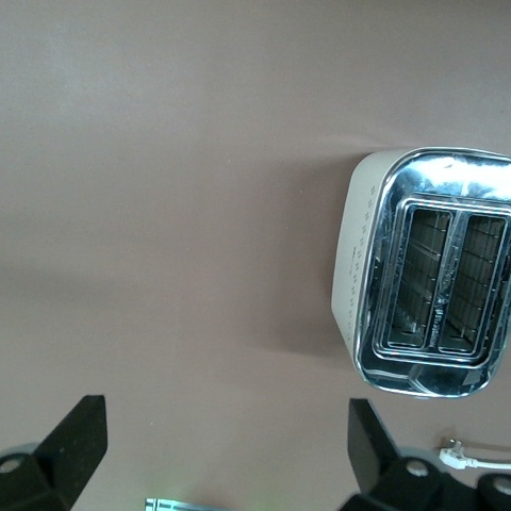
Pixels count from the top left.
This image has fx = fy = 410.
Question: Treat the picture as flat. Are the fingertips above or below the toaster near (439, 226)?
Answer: Below.

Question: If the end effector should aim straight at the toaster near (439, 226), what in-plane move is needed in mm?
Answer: right by 194, up by 62

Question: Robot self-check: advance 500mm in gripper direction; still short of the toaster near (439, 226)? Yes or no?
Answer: No.

